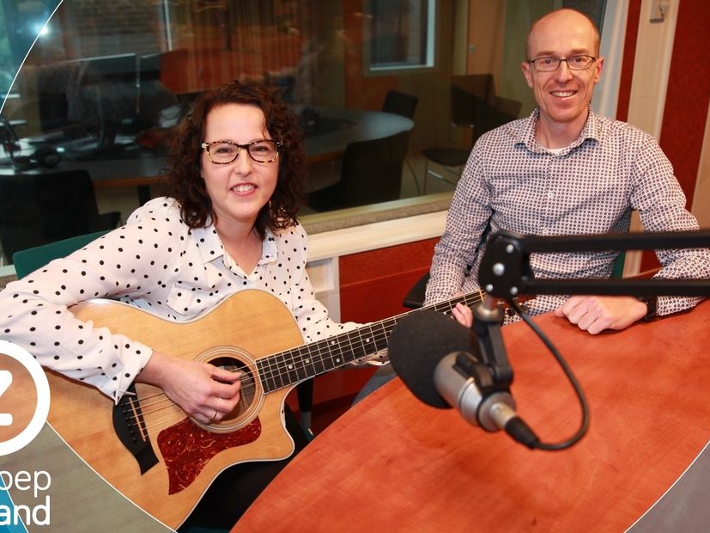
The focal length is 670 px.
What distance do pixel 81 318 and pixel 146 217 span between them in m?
0.26

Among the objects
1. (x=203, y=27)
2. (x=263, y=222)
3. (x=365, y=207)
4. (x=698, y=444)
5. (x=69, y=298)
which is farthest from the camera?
(x=365, y=207)

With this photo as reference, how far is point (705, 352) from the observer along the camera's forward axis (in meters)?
1.17

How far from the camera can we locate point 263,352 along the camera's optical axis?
4.28 feet

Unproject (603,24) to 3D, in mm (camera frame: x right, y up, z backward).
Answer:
(966, 941, -2594)

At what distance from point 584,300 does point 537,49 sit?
0.65m

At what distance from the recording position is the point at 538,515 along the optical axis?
0.85 meters

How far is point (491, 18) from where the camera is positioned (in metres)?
2.70

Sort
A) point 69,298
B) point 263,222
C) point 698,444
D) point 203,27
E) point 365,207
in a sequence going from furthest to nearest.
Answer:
point 365,207
point 203,27
point 263,222
point 69,298
point 698,444

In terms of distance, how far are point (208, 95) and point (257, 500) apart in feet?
2.73

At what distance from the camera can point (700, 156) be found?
242cm

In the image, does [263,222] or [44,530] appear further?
[263,222]

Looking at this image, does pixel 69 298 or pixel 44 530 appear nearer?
pixel 44 530

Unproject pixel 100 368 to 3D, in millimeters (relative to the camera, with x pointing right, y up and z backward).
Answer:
(-407, -163, -1094)

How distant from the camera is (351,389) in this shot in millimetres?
2408

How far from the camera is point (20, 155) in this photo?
71.0 inches

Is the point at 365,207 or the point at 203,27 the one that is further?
the point at 365,207

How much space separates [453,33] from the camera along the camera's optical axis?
8.71 feet

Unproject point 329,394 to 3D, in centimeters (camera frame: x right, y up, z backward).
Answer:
(-9, -45, -236)

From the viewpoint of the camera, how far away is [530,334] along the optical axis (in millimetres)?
1249

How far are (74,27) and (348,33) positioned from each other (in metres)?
0.92

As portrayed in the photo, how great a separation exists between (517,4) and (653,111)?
70cm

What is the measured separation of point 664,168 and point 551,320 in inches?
20.9
